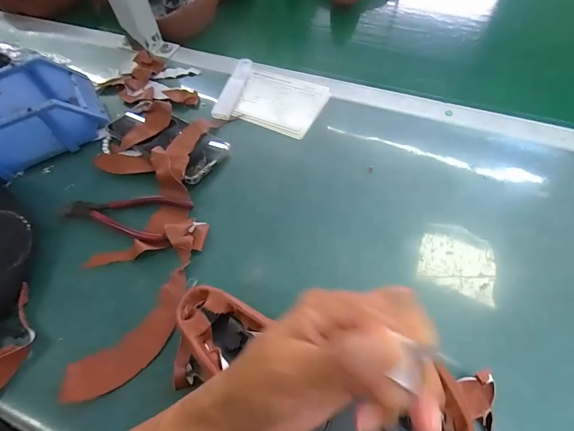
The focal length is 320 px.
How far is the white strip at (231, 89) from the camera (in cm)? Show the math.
Opposite edges: (249, 59), (218, 119)
Actual span parallel to the image plane ≈ 10.2 cm
Span in pixels = sqrt((249 - 218)^2 + (119 - 59)^2) = 68 px
Distance from the camera = focal length * actual span / span in pixels = 320 * 10.2 / 68 = 48.0 cm
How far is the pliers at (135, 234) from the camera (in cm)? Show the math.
Opposite edges: (65, 215), (192, 204)
Actual span parallel to the image plane ≈ 14.9 cm
Span in pixels = sqrt((192 - 65)^2 + (215 - 204)^2) = 127 px
Distance from the camera = focal length * actual span / span in pixels = 320 * 14.9 / 127 = 37.5 cm
